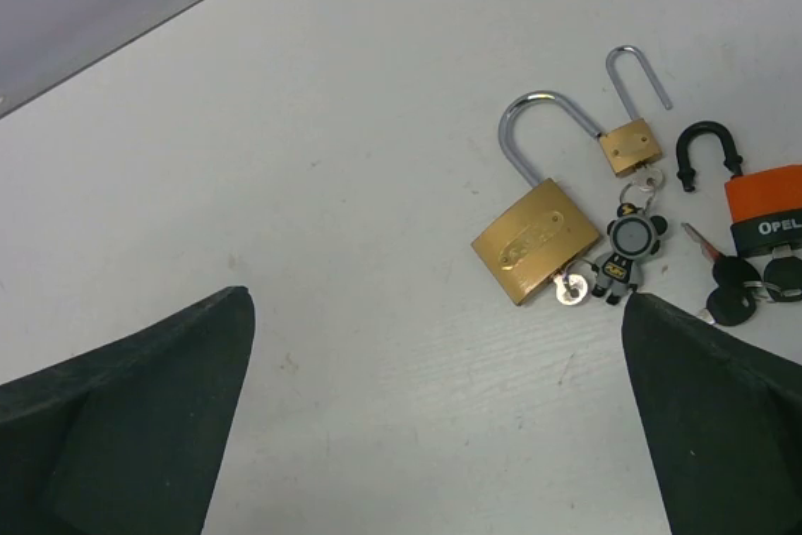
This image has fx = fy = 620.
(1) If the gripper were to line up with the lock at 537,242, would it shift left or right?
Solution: I'd say right.
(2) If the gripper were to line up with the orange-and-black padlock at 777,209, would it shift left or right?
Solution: I'd say right.
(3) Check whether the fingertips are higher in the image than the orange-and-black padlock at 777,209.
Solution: No.
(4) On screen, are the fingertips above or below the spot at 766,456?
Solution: In the photo, the fingertips are above the spot at 766,456.
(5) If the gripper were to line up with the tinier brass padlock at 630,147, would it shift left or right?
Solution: I'd say right.
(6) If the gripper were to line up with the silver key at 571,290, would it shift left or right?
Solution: I'd say right.
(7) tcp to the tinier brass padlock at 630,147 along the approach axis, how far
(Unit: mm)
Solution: Looks like 194 mm.
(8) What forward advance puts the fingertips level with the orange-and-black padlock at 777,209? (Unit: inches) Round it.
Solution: 5 in or so.
